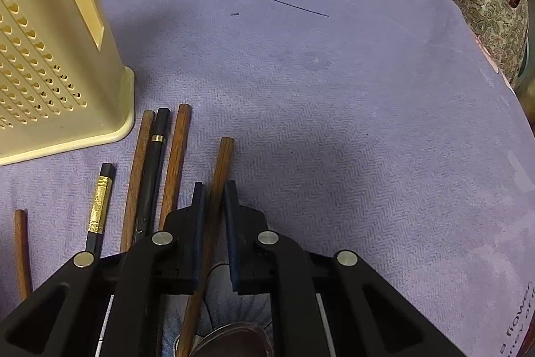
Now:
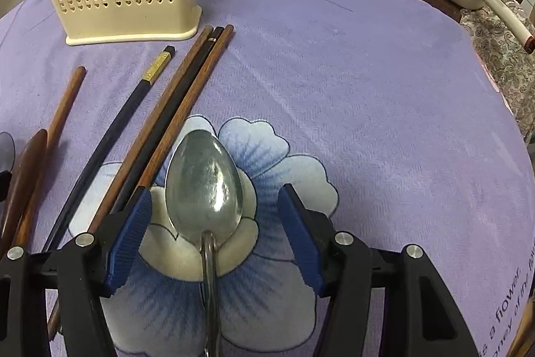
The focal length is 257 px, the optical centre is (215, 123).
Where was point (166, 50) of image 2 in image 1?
[103, 172]
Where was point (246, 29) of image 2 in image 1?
[199, 96]
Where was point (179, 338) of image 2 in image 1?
out of view
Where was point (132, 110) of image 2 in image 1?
hidden
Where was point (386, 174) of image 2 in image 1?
[403, 275]
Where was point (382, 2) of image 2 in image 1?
out of view
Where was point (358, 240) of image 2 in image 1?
on the gripper
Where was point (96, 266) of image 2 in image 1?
on the gripper
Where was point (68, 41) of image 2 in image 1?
out of view
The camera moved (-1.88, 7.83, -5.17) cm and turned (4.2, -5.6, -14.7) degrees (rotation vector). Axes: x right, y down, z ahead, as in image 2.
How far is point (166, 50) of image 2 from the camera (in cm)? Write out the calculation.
In image 1: (103, 172)
Lens distortion: too large to triangulate
Estimated depth ≈ 19.0 cm
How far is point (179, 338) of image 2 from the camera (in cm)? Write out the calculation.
In image 1: out of view, so can't triangulate
Estimated depth ≈ 8.2 cm
